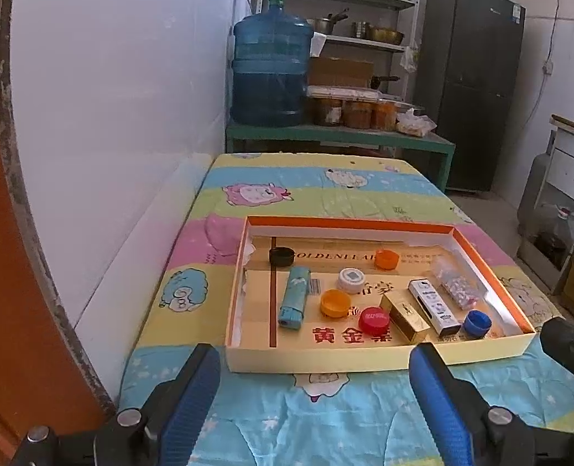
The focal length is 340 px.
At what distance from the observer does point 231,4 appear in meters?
0.885

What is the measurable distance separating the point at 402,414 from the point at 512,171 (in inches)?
96.46

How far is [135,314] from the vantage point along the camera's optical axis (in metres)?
0.305

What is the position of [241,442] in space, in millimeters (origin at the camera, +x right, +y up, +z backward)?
(-35, -148, -209)

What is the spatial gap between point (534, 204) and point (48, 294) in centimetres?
194.0

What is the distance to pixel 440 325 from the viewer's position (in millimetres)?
305

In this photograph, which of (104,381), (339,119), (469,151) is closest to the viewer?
(104,381)

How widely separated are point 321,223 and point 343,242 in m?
0.040

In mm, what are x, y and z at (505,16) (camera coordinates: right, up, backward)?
(1349, 1445, -1520)

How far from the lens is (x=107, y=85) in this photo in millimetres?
232

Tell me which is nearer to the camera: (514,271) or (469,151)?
(514,271)

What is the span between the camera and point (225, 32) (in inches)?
32.90

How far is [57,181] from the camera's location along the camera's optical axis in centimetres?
17.9

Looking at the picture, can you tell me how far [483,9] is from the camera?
1.524m

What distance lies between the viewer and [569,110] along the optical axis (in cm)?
147.3

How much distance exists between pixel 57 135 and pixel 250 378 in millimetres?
231

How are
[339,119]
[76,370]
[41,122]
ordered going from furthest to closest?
[339,119]
[76,370]
[41,122]

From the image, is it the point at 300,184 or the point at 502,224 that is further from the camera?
the point at 502,224

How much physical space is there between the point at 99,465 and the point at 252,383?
213mm

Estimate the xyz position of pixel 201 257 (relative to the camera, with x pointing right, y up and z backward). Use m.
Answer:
(-0.107, -0.030, -0.413)

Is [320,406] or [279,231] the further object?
[279,231]

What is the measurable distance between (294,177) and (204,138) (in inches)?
8.31

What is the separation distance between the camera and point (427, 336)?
306 millimetres
